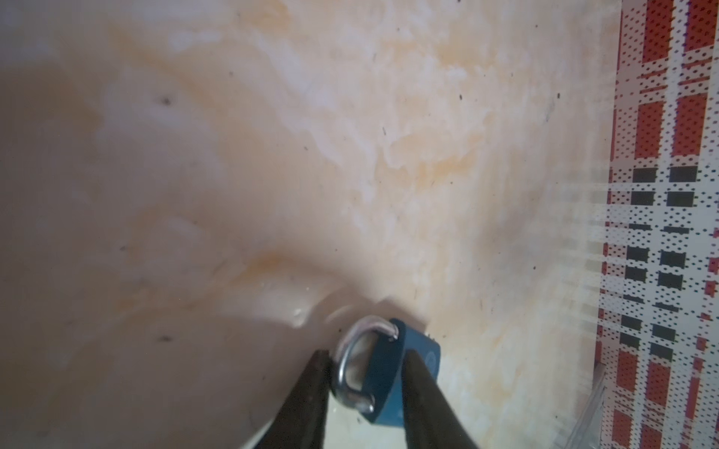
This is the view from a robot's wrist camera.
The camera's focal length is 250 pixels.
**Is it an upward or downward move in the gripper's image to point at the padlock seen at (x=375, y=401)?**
down

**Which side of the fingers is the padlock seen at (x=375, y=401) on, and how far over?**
right 0.5 cm

